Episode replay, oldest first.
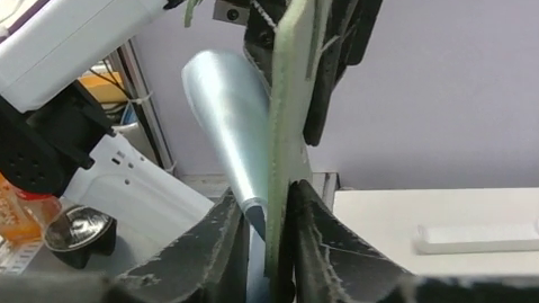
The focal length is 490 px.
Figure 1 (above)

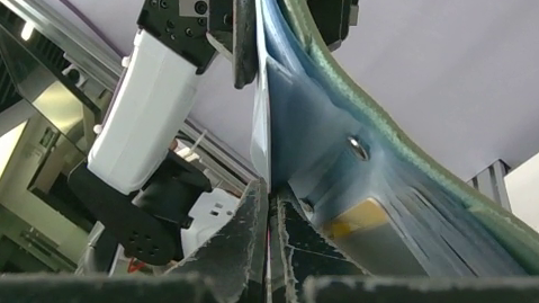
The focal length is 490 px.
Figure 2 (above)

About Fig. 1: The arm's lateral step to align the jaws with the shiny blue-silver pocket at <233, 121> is 1.1 centimeters to the left.
